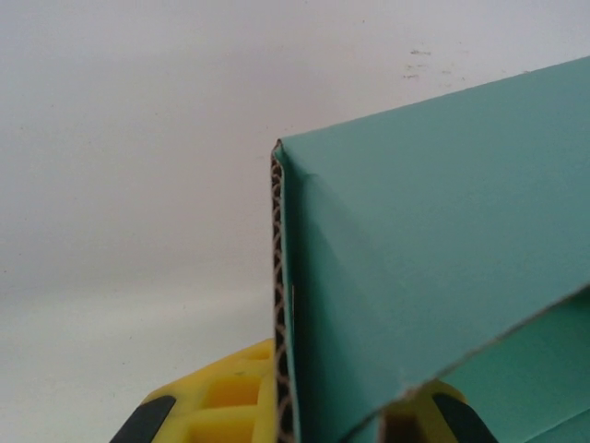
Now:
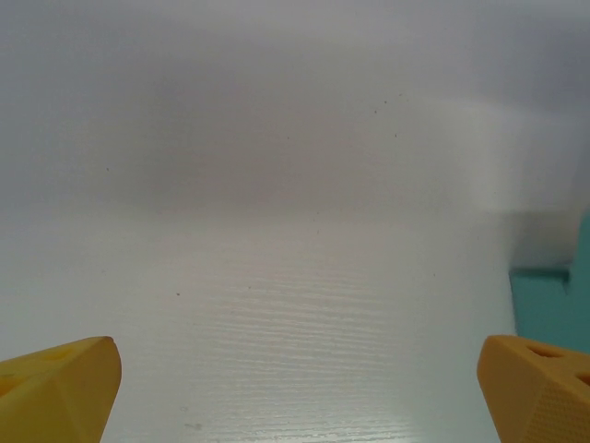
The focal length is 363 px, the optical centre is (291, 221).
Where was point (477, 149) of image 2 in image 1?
[99, 295]
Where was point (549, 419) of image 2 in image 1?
on the gripper
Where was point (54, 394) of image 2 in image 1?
on the gripper
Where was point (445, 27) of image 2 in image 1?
[48, 182]
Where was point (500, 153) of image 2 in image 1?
[130, 290]
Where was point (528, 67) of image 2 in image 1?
[155, 194]
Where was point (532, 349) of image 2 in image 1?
on the gripper
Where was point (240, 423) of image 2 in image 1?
out of view
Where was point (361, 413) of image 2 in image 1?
out of view
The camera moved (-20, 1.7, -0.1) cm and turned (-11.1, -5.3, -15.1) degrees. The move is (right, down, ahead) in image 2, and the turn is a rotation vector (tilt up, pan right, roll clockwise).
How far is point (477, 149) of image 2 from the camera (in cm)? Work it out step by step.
Match in image 1: (99, 295)
Lens distortion: small
With the camera's turn undone = (99, 295) rotated by (11.1, 5.3, 15.1) degrees = (138, 177)
Disparity in x = 138 - 477 = -339 px
Pixels from centre = 138 - 291 = -153 px
Depth = (focal length * move right - pixels from centre * move ahead) / disparity = (363 * (-20) - (-153) * (-0.1)) / (-339) = (-7260 - 15.3) / (-339) = -7275.3 / (-339) = 21.5 cm
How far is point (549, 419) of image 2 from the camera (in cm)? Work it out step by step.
Match in image 1: it moves with the camera, so can't triangulate
Estimated depth ~ 6.9 cm
